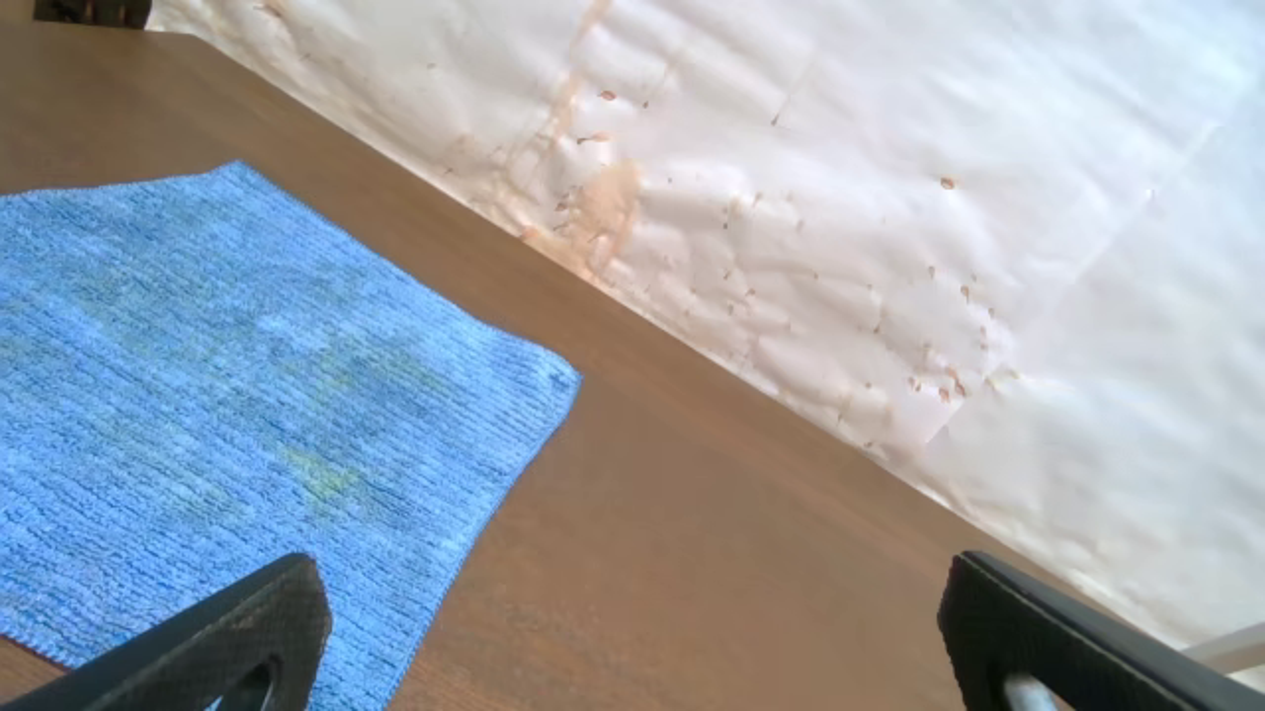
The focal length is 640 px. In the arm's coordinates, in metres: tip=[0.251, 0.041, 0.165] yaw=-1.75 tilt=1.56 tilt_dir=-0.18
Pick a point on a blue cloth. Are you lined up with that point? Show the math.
Blue cloth: pixel (265, 407)
Spot straight below the gripper: below the picture
Offset right in the picture: about -0.117 m
Offset up in the picture: about 0.185 m
Picture right, in the arm's axes = (cos(yaw), sin(yaw)) = (cos(-1.75), sin(-1.75)) = (-0.178, -0.984)
Picture up, in the arm's axes = (-sin(yaw), cos(yaw)) = (0.984, -0.178)
Move = offset right * picture right + offset up * picture up = -0.117 * (-0.178, -0.984) + 0.185 * (0.984, -0.178) = (0.203, 0.082) m
New position = tip + move = (0.251, 0.041) + (0.203, 0.082) = (0.454, 0.123) m
Length of the move = sqrt(0.203^2 + 0.082^2) = 0.219 m
Lined up (within 0.02 m)? 0.219 >= 0.02, so no
